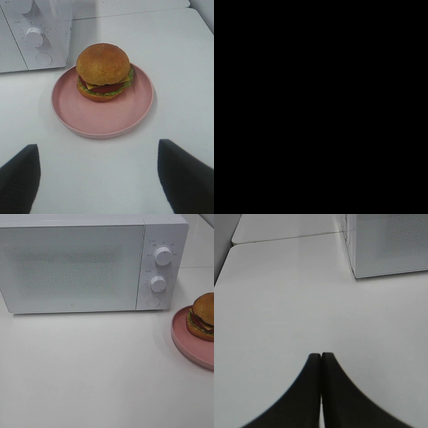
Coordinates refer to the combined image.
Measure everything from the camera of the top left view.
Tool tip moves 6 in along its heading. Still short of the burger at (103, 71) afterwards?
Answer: Yes.
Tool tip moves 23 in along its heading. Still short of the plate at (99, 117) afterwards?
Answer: No.
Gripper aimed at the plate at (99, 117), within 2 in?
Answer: No.
